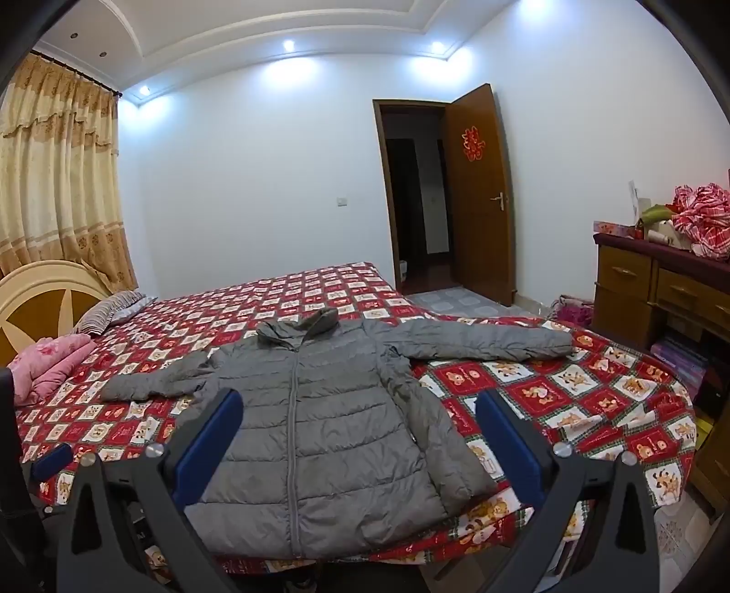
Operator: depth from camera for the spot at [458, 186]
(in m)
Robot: Estimated at 2.627 m.
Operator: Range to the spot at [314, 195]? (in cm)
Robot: About 245.1 cm from the camera.
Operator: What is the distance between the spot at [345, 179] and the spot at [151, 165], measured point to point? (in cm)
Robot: The distance is about 206.1 cm.
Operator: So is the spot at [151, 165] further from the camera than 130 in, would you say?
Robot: No.
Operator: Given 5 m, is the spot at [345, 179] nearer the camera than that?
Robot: Yes.
